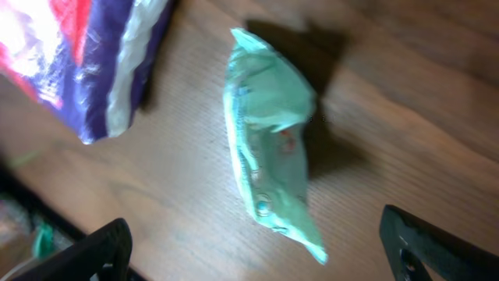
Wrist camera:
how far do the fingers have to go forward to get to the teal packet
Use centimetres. 5.1 centimeters
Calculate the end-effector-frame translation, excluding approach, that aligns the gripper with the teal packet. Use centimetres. Right 1.1 centimeters, then up 3.8 centimeters
